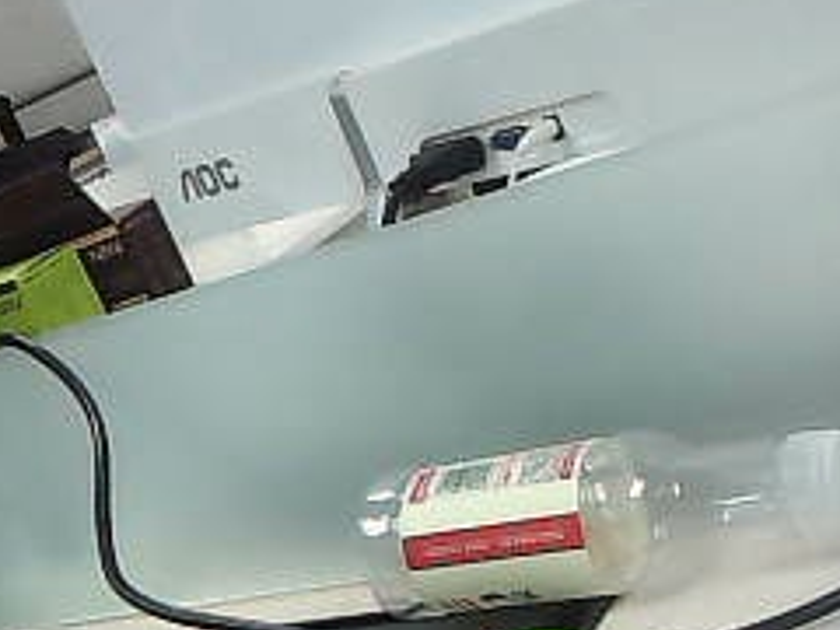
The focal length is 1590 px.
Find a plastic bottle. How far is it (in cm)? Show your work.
Location: (617, 512)
Endpoints: (605, 438), (621, 591)
Apparent span = sqrt((621 - 605)**2 + (591 - 438)**2) = 154 px
Actual span ~ 6.1 cm
Distance = focal length * actual span / apparent span = 1590 * 6.1 / 154 = 63.0 cm
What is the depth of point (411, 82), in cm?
82.4
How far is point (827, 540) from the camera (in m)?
0.599
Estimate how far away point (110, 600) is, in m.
0.885
